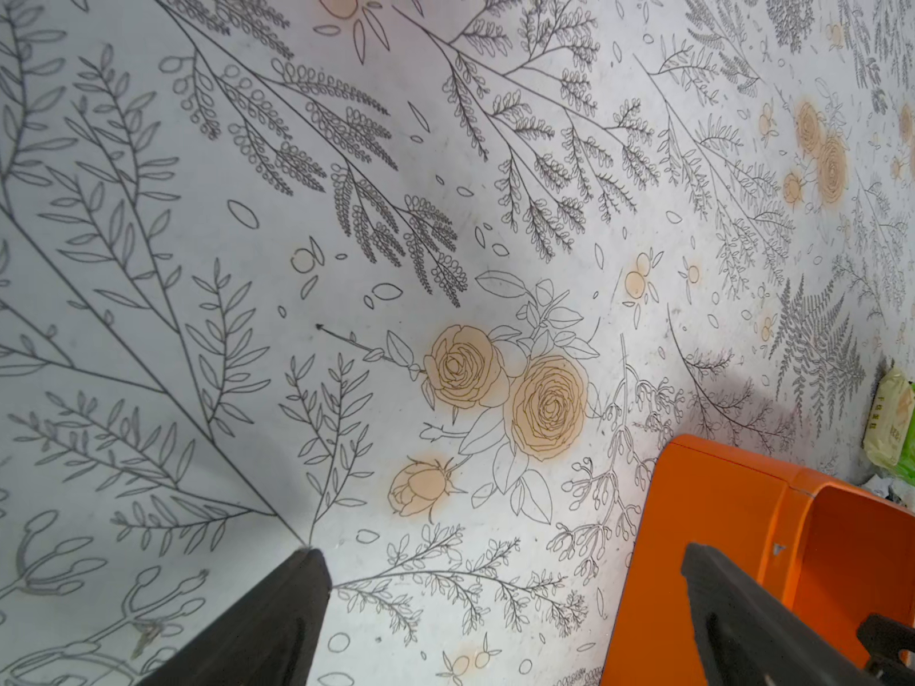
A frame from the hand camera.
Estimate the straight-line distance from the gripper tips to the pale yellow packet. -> 39.5 cm.
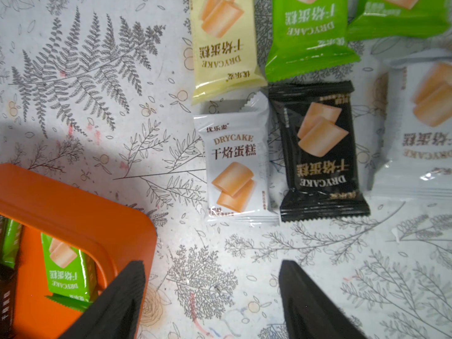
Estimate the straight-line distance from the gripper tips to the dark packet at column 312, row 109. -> 10.8 cm.
